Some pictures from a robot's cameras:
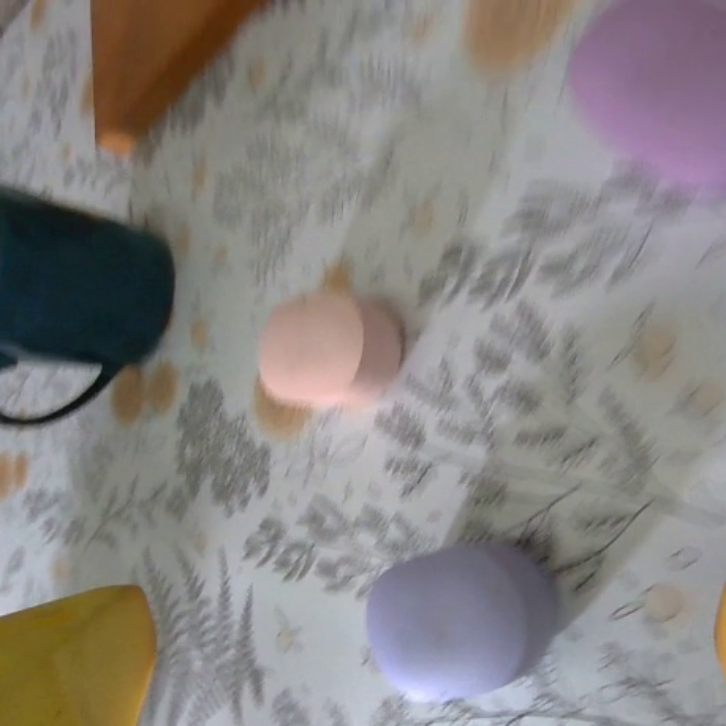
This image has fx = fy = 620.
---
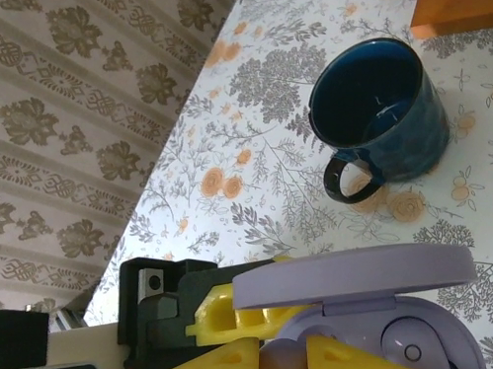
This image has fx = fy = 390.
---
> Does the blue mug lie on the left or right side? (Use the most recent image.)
right
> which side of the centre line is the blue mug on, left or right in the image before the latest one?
left
